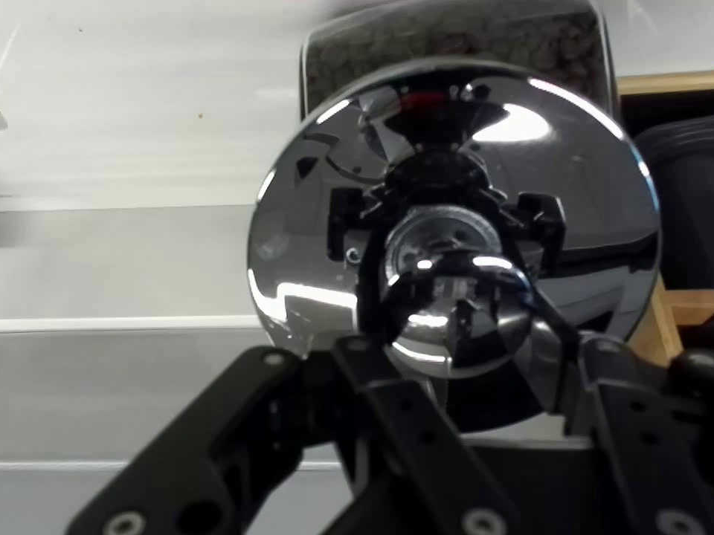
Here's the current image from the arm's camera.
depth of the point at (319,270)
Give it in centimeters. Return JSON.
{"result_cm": 18.8}
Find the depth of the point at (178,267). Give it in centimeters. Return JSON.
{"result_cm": 43.1}
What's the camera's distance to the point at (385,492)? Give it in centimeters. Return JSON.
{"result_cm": 8.4}
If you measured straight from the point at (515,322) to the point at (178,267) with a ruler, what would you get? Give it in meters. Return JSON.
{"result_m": 0.327}
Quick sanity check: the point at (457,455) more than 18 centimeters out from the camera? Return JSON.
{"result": false}
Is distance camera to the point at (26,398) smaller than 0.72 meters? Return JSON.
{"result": true}
